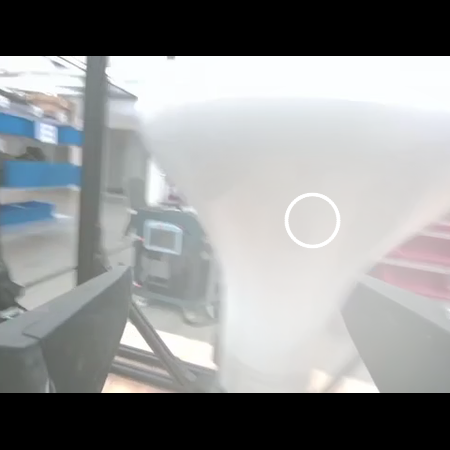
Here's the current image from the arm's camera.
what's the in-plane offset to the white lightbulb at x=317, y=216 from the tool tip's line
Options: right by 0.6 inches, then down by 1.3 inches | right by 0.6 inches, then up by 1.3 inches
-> right by 0.6 inches, then up by 1.3 inches
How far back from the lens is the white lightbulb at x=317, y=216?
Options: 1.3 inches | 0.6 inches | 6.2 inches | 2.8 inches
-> 2.8 inches
